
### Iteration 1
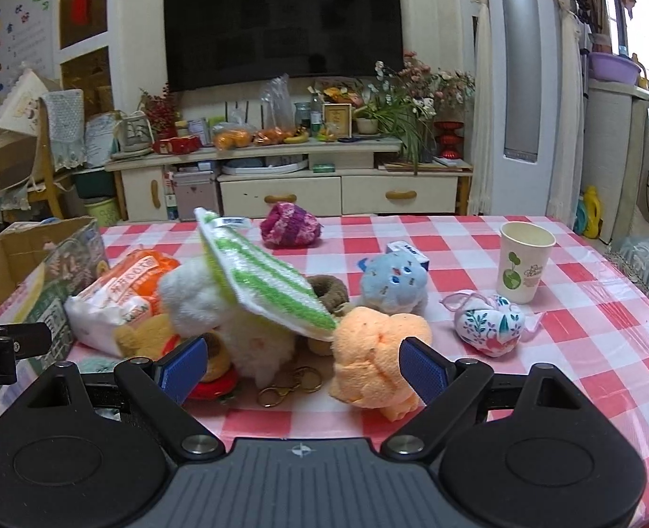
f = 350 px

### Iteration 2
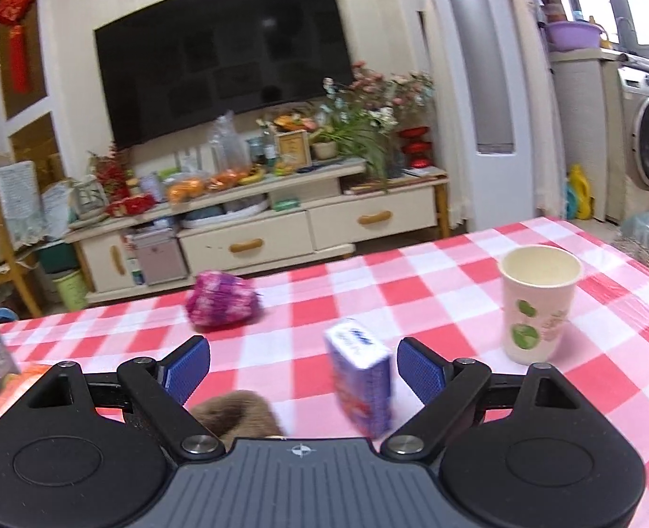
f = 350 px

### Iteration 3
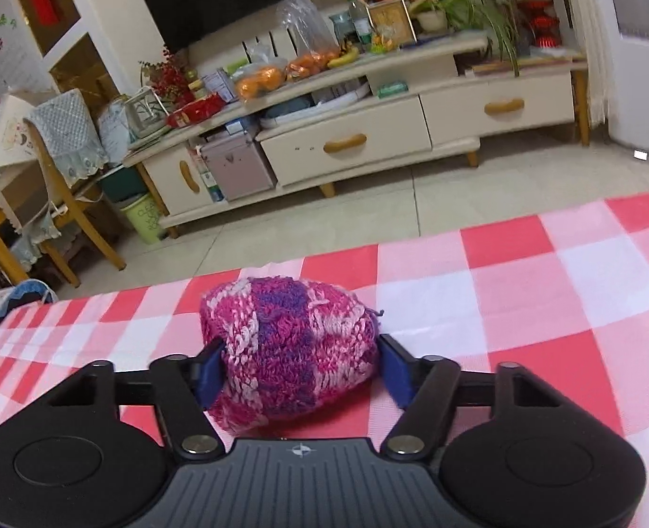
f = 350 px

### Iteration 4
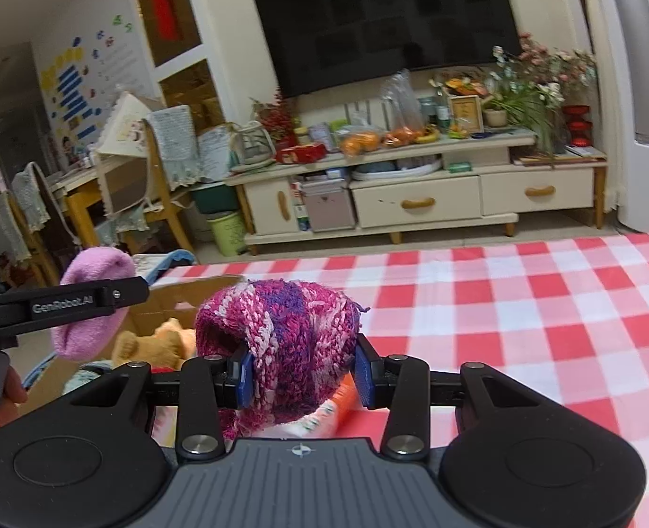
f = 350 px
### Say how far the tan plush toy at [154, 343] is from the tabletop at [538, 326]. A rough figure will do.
0.4 m

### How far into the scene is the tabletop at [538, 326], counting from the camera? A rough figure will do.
0.3 m

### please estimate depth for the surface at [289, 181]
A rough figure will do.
1.6 m

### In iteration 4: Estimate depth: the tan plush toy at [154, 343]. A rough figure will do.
0.3 m

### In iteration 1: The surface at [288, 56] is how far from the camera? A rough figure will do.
1.4 m

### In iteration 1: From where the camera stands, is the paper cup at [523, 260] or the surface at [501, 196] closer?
the paper cup at [523, 260]

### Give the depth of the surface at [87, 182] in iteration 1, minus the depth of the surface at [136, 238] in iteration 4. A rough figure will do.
-0.3 m

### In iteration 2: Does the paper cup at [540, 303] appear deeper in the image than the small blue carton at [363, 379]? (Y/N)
Y

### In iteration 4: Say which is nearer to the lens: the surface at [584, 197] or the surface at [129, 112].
the surface at [584, 197]

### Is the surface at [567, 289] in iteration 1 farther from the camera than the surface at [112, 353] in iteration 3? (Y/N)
Y

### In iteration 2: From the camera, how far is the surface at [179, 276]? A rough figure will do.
1.4 m

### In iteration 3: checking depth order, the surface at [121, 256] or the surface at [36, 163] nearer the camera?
the surface at [36, 163]

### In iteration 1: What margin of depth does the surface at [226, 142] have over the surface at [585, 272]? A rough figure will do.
1.0 m

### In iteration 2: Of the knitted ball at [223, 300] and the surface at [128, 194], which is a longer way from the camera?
the surface at [128, 194]

